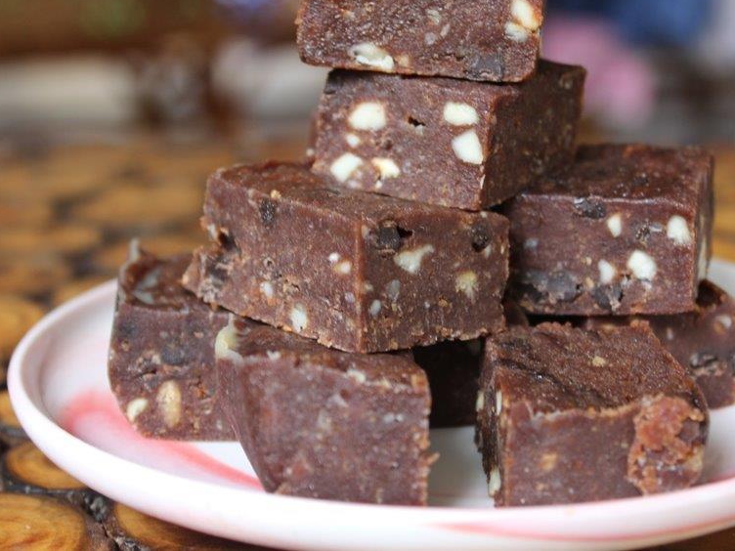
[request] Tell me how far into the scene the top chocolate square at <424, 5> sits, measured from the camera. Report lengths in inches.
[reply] 11.1 inches
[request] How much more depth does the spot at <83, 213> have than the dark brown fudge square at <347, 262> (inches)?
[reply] 6.1 inches
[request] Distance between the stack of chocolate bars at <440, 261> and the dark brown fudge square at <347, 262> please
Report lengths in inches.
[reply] 0.7 inches
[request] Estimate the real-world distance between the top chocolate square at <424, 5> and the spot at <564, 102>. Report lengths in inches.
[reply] 1.3 inches
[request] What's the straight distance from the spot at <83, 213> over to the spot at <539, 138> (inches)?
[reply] 6.4 inches
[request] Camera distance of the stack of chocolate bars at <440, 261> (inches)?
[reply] 10.8 inches
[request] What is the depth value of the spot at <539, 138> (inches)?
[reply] 11.6 inches
